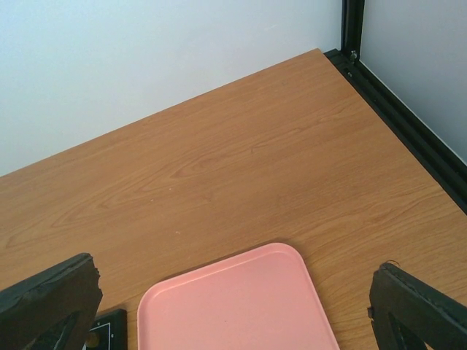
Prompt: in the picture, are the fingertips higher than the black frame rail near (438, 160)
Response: no

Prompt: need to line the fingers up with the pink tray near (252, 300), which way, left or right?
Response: right

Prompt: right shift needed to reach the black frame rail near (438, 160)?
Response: yes

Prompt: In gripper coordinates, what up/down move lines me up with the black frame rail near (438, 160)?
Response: 8.9 cm down

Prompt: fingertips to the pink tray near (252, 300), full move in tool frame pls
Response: 1.8 cm right, 21.4 cm down, 17.2 cm forward

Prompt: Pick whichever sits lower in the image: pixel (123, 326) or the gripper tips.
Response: pixel (123, 326)

